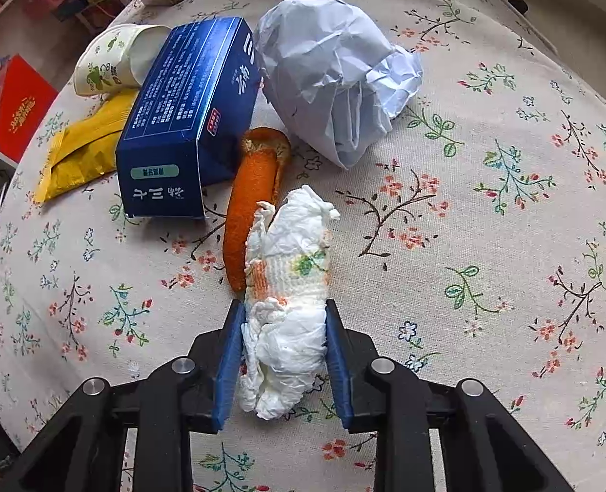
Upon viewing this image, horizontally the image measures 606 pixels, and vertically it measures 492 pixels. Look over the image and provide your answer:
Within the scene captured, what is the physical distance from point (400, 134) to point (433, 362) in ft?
0.388

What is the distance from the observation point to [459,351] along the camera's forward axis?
0.390ft

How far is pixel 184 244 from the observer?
0.511 ft

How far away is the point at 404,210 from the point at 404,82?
0.072m

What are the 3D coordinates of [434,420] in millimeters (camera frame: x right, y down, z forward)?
(37, 48, 67)

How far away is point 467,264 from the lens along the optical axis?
129 millimetres

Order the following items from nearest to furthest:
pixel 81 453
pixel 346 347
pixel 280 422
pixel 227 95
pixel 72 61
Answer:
1. pixel 81 453
2. pixel 346 347
3. pixel 280 422
4. pixel 227 95
5. pixel 72 61

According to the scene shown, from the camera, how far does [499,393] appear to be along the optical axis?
10.9 cm

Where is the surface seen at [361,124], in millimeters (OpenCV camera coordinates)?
(25, -51, 119)

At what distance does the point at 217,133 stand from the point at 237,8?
0.184 metres

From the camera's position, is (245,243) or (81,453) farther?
(245,243)

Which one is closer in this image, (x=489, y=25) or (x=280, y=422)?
(x=280, y=422)

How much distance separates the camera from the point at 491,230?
131 millimetres

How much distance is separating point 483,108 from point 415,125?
5.2 cm

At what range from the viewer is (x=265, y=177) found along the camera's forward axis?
0.138 m

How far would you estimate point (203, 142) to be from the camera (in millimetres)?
130

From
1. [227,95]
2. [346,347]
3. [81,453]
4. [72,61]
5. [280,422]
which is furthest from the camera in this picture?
[72,61]

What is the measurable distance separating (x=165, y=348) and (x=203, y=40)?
0.185 metres

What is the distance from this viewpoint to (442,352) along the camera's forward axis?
12.0cm

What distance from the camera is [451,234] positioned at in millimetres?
134

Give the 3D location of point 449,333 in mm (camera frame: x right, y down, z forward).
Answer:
(67, 40, 122)

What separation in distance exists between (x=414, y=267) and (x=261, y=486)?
0.432 feet

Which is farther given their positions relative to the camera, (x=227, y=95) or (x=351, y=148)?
(x=227, y=95)
